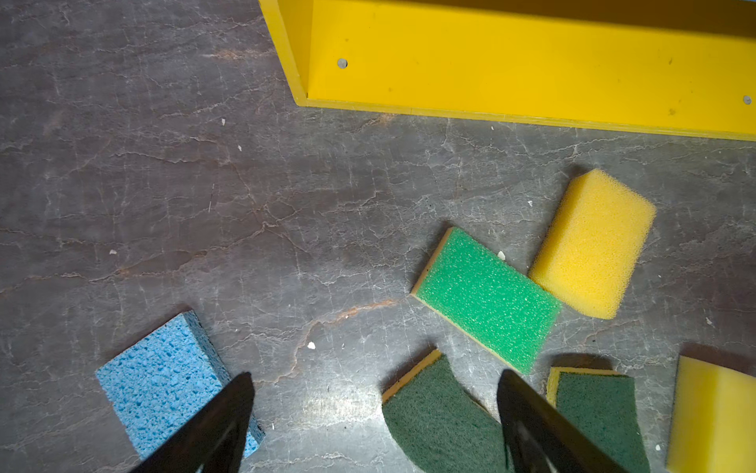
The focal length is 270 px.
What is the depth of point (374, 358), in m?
0.236
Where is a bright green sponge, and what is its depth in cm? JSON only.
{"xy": [500, 308], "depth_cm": 22.8}
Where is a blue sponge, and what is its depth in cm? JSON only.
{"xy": [163, 378], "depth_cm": 20.9}
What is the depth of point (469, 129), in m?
0.267
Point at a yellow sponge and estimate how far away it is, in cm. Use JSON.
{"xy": [589, 252], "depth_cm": 23.4}
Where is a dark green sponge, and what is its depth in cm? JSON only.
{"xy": [447, 434], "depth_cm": 21.1}
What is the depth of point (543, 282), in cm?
23.4
